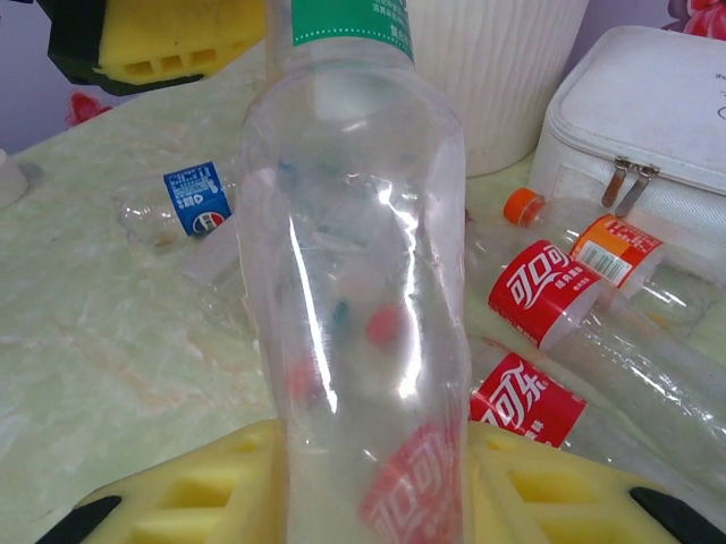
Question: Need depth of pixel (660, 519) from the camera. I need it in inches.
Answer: 2.2 in

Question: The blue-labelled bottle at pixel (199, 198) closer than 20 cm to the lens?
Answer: nope

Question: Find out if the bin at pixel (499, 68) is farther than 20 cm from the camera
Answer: yep

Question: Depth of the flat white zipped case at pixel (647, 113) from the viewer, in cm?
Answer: 33.3 cm

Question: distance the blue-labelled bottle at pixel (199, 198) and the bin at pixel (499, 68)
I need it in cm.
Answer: 26.2 cm

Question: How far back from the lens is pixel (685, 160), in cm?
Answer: 29.5 cm

